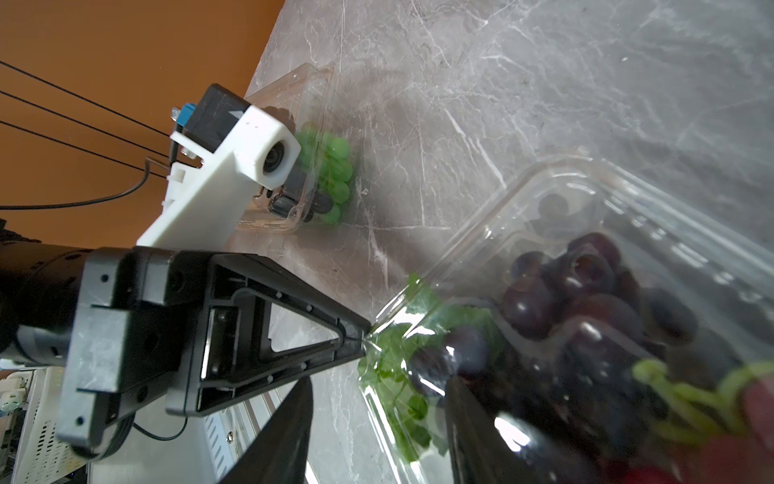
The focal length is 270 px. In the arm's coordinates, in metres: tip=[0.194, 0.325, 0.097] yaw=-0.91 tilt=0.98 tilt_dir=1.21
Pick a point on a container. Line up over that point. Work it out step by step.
Container: pixel (544, 188)
Going straight down, the gripper lands at: (419, 381)
Error right in the image ≈ 0.053 m
Error up in the image ≈ 0.093 m
Image right, in the arm's axes = (cos(yaw), sin(yaw)) = (cos(-0.91), sin(-0.91)) = (0.614, -0.790)
Image up, in the arm's axes = (-sin(yaw), cos(yaw)) = (0.790, 0.614)
Move = error right * image right + error up * image up = 0.053 * (0.614, -0.790) + 0.093 * (0.790, 0.614) = (0.106, 0.015) m
New position = tip + move = (0.194, 0.325) + (0.106, 0.015) = (0.300, 0.340) m
Length of the move = sqrt(0.106^2 + 0.015^2) = 0.107 m
Lined up already (within 0.02 m)? 0.107 >= 0.02, so no
